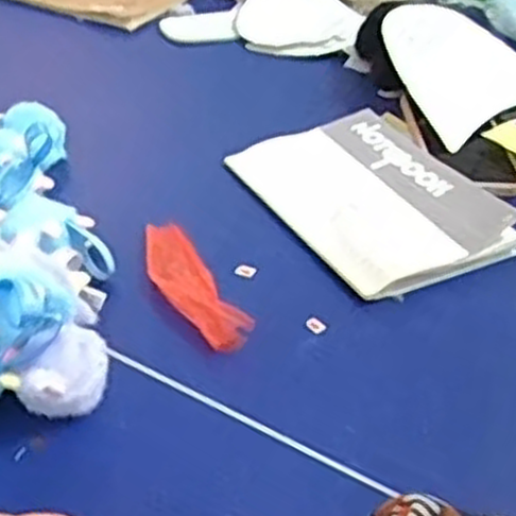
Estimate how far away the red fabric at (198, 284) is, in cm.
55.6
